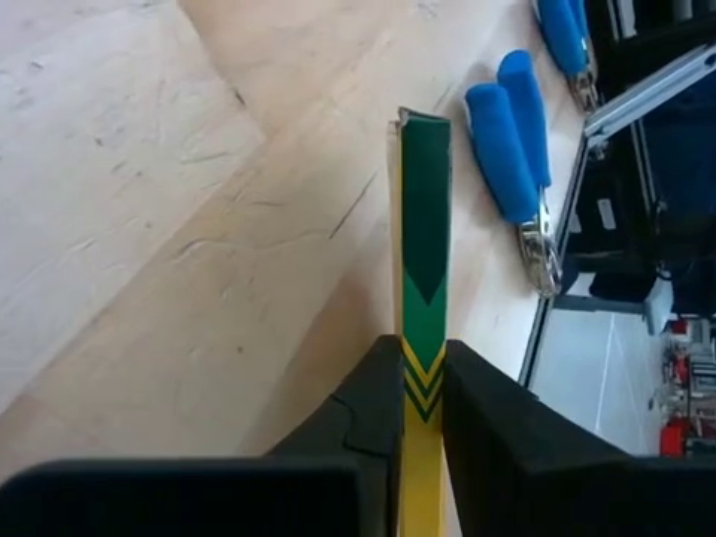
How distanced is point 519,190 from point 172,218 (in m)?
0.185

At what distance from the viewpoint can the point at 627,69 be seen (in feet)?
1.543

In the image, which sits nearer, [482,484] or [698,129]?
[482,484]

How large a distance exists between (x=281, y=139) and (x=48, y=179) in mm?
61

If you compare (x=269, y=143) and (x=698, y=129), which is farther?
(x=698, y=129)

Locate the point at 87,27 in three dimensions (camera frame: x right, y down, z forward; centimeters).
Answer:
(-5.1, -4.6, 9.3)

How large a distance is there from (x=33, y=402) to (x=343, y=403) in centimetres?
5.3

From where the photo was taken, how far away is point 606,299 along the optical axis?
1404mm

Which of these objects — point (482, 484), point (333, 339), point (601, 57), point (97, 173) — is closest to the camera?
point (482, 484)

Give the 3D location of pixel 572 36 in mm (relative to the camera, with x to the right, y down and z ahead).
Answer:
(153, -166, 339)

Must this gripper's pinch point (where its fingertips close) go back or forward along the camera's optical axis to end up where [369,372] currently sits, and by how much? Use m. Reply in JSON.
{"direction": "back", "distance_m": 0.022}

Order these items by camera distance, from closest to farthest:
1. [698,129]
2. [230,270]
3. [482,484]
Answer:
1. [482,484]
2. [230,270]
3. [698,129]

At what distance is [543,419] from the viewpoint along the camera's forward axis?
0.067 m

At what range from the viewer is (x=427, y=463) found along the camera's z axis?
0.096 meters

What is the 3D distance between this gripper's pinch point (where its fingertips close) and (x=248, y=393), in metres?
0.043

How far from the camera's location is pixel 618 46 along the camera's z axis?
46.7 cm

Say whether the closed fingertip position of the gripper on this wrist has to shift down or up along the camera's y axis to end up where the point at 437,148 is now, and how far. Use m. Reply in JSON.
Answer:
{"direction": "up", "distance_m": 0.041}

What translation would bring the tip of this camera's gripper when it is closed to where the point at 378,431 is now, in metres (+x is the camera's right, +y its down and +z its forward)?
(-0.011, 0.002, -0.044)

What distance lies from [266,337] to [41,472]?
0.088 meters

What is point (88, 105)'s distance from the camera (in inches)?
3.63

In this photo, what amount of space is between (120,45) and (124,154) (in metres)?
0.022

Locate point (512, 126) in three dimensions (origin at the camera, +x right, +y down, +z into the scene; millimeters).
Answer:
(73, -67, 225)

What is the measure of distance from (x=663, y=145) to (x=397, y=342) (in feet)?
4.651

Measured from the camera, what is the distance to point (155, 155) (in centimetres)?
10.3

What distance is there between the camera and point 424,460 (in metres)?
0.096

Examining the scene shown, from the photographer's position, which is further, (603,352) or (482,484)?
(603,352)

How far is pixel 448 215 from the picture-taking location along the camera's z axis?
0.288ft
